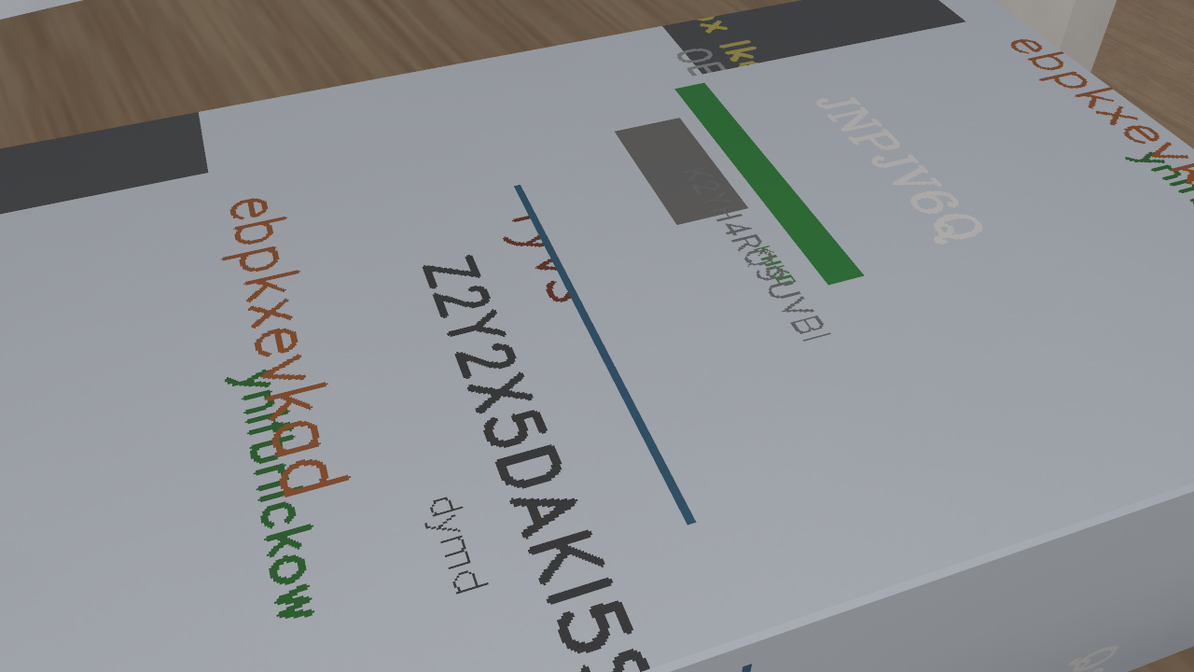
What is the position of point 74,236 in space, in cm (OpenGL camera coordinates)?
(-9.3, 1.8, -18.8)

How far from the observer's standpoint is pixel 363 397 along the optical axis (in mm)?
160

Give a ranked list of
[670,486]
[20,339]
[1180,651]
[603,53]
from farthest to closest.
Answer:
[603,53], [1180,651], [20,339], [670,486]

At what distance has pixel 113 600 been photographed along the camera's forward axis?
0.442 ft

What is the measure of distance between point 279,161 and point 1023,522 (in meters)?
0.147

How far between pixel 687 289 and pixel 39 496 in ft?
0.335

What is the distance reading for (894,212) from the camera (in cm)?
19.1

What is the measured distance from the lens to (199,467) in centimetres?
15.0

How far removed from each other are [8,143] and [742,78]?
229mm

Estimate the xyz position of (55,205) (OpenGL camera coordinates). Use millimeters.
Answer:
(-100, 24, -194)

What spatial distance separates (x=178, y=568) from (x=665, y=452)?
0.222 ft

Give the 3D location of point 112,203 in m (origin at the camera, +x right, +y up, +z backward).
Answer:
(-0.090, 0.025, -0.195)

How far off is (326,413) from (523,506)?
35 millimetres

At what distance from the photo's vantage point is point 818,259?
182 mm

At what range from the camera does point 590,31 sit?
14.40 inches

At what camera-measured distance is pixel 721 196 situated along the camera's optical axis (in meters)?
0.195

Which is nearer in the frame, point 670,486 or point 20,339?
point 670,486

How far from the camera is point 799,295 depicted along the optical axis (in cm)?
17.6

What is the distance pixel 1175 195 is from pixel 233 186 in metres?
0.175

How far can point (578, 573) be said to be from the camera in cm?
13.7

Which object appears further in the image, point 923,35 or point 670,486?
point 923,35

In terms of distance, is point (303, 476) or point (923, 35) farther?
point (923, 35)

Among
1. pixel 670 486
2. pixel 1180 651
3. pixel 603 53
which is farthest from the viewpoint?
pixel 603 53
